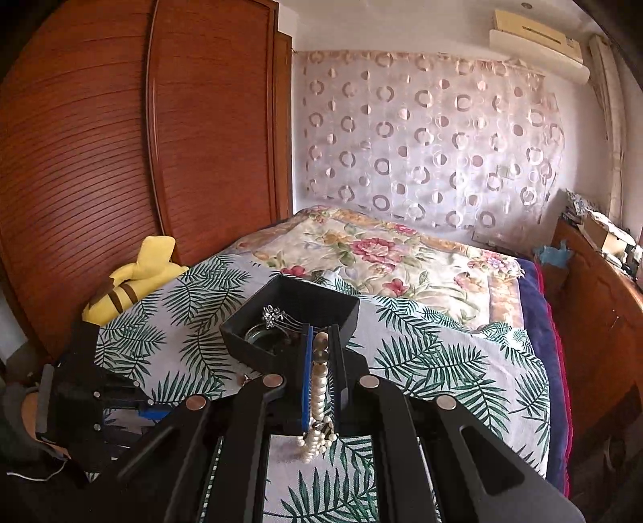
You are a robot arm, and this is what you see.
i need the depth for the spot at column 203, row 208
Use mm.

1007mm

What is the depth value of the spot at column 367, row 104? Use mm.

1685mm

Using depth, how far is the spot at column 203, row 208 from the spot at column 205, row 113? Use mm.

439mm

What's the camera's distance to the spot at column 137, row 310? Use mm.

362mm

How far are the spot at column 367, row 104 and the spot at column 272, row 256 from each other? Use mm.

1588mm

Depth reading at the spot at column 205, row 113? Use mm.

824mm

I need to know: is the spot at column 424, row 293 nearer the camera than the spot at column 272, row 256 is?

yes

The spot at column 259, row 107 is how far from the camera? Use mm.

1067mm

